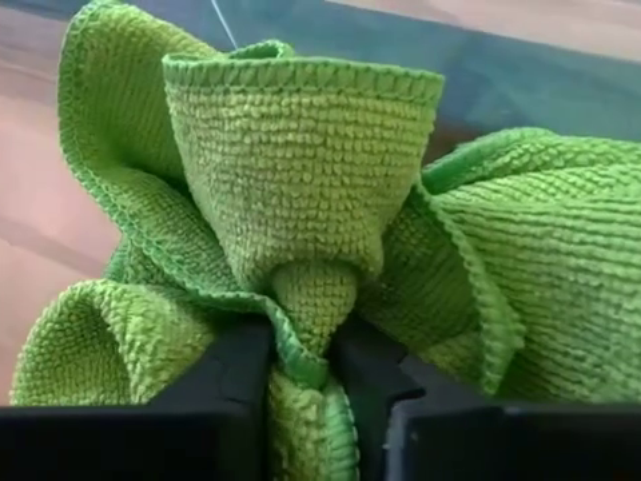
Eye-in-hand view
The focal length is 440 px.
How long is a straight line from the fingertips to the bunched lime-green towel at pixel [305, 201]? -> That's about 3.9 centimetres.
